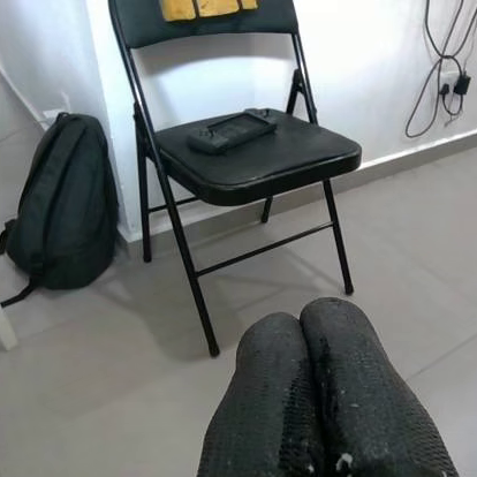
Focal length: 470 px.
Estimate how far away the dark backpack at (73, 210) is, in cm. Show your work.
Physical size: about 22.2 cm
Opposite edges: (19, 210), (116, 210)
Size in pixels = 116 - 19 = 97 px
Distance from the camera = focal length * physical size / size in pixels = 470 * 22.2 / 97 = 107.6 cm
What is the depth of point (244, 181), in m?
0.845
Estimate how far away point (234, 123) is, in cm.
97.5
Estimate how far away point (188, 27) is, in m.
0.917
